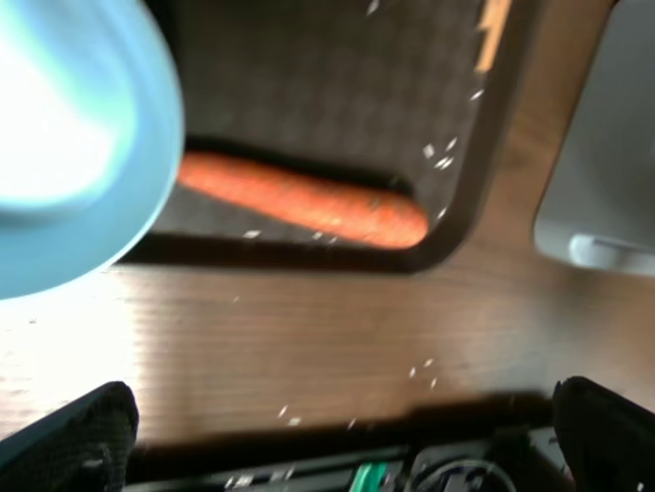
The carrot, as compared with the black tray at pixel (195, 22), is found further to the right in the image.
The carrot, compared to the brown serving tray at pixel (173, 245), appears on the right side in the image.
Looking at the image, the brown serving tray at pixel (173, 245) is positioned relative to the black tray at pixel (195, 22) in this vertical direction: down.
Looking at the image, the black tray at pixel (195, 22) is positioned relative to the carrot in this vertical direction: up.
